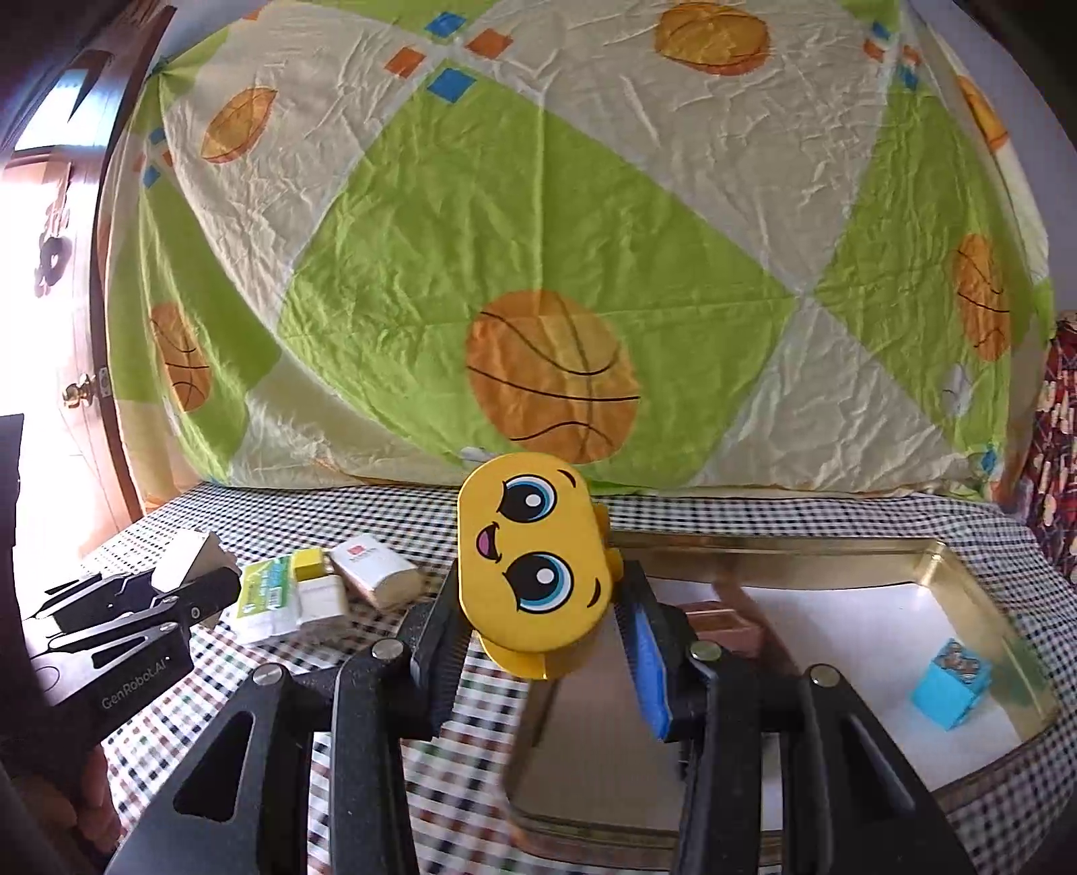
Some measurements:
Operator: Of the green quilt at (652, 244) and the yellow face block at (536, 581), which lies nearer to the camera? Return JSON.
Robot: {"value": "yellow face block"}
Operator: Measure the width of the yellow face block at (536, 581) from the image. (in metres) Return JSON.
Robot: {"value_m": 0.038}
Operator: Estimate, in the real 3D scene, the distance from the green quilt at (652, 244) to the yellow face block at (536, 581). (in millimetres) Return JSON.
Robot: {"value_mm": 314}
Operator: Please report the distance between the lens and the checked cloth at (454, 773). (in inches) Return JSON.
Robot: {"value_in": 6.0}
